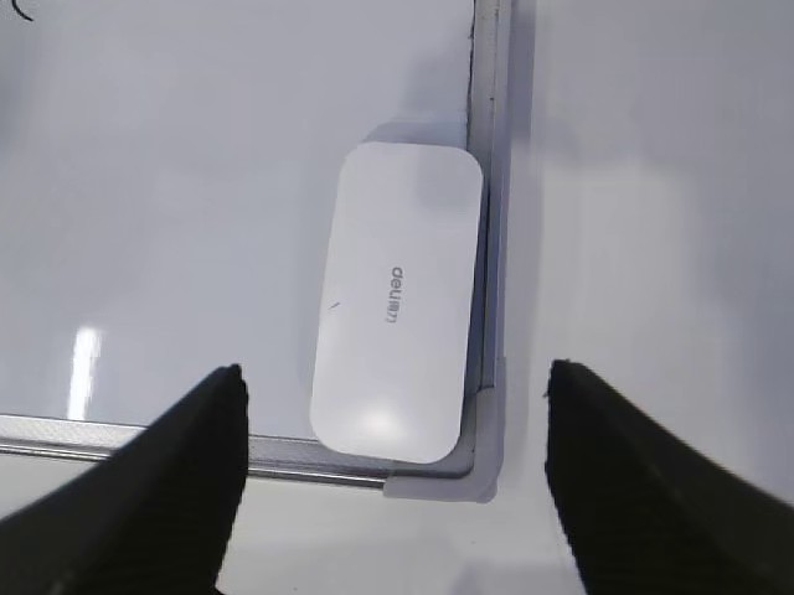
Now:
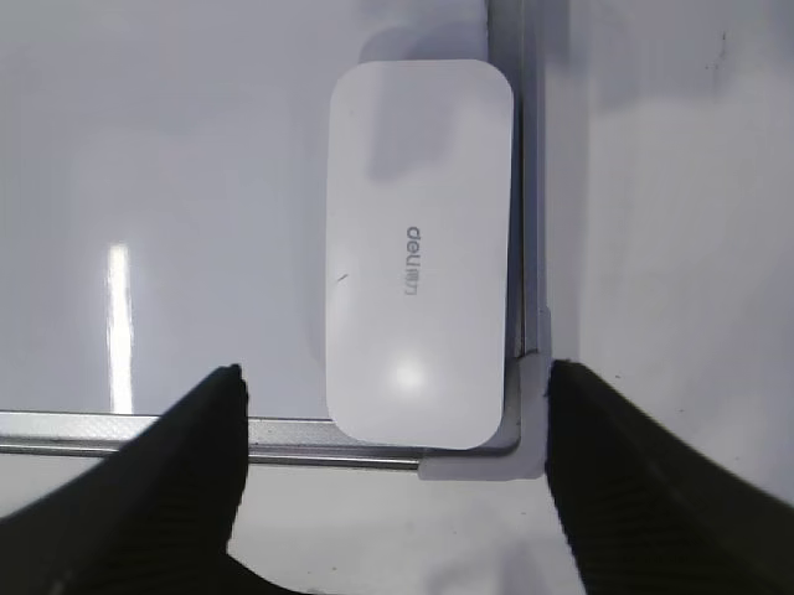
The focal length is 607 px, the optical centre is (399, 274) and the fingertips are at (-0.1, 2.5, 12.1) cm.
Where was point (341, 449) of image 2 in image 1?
[315, 466]
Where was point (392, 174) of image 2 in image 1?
[383, 225]
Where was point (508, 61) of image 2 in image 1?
[481, 153]
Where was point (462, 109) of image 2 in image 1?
[442, 181]
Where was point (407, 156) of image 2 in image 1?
[396, 212]
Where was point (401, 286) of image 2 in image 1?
[383, 315]
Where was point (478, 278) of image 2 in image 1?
[447, 313]
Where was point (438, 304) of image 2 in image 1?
[413, 332]
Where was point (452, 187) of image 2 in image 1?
[431, 239]
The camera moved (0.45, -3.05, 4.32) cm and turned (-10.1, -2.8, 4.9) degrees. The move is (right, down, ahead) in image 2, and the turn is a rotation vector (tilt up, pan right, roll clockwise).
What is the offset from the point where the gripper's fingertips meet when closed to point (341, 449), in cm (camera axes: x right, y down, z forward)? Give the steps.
Same point in image 1: (315, 466)
Lens distortion: small
Corrected for the turn = (315, 466) rotated by (10.1, 2.8, -4.9) degrees = (359, 358)
Parallax in y = 358 - 449 = -91 px
Pixels from centre = 358 - 274 = 84 px
Depth = (focal length * move down - pixels from centre * move ahead) / parallax = (607 * (-3.05) - 84 * 4.32) / (-91) = (-1851.35 - 362.88) / (-91) = -2214.23 / (-91) = 24.3 cm
Right of the camera = (x - centre x) * depth / focal length = (341 - 399) * 24.3 / 607 = -2.3 cm
Down from the camera = (y - centre y) * depth / focal length = (449 - 274) * 24.3 / 607 = 7.0 cm
From the fingertips = (right, down, depth) - fingertips = (-2.3, 7.0, 24.3) - (-0.1, 2.5, 12.1) = (-2.2, 4.5, 12.2) cm
Between the fingers? no
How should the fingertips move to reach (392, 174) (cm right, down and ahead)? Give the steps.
Same point in image 1: (383, 225)
Lens distortion: small
Corrected for the turn = (383, 225) rotated by (10.1, 2.8, -4.9) degrees = (404, 115)
Parallax in y = 115 - 174 = -59 px
Pixels from centre = 115 - 274 = -159 px
Depth = (focal length * move down - pixels from centre * move ahead) / parallax = (607 * (-3.05) - (-159) * 4.32) / (-59) = (-1851.35 - (-686.88)) / (-59) = -1164.47 / (-59) = 19.7 cm
Right of the camera = (x - centre x) * depth / focal length = (392 - 399) * 19.7 / 607 = -0.2 cm
Down from the camera = (y - centre y) * depth / focal length = (174 - 274) * 19.7 / 607 = -3.2 cm
From the fingertips = (right, down, depth) - fingertips = (-0.2, -3.2, 19.7) - (-0.1, 2.5, 12.1) = (-0.1, -5.7, 7.6) cm
Between the fingers? no
